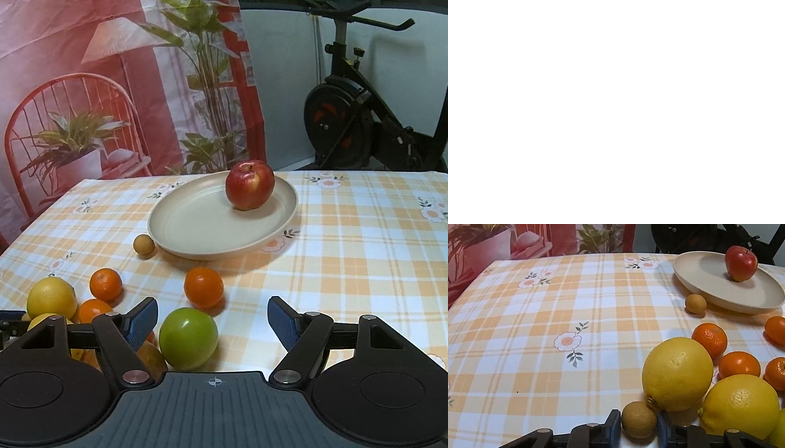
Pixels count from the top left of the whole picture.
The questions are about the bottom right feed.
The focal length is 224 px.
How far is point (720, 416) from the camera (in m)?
0.138
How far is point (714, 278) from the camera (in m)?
0.348
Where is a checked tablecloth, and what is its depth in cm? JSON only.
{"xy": [553, 310], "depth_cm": 27.6}
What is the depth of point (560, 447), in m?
0.092
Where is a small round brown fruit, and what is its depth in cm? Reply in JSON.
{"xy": [639, 417], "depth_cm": 14.9}
